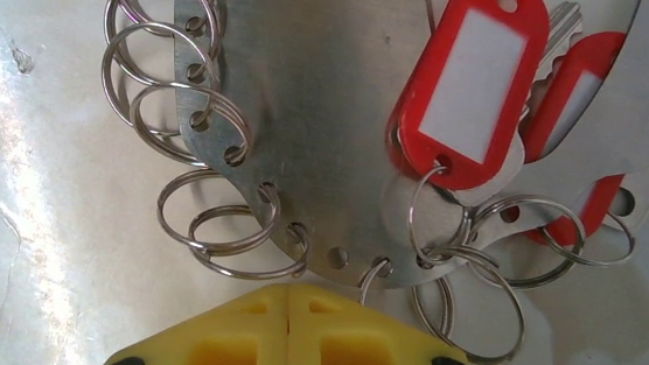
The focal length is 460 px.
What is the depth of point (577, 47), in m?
0.10
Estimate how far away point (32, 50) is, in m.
0.10
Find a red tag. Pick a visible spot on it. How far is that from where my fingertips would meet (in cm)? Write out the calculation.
Where the fingertips would meet: at (290, 307), depth: about 9.3 cm
Red tag: at (467, 89), depth: about 8.9 cm
Ahead = object depth - fingertip depth = 8.9 - 9.3 = -0.4 cm
Right of the fingertips: about 3.4 cm
Down from the fingertips: about -4.4 cm
Total distance = sqrt(ahead^2 + right^2 + down^2) = sqrt((-0.4)^2 + 3.4^2 + (-4.4)^2) = 5.6 cm
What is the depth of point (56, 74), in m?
0.10
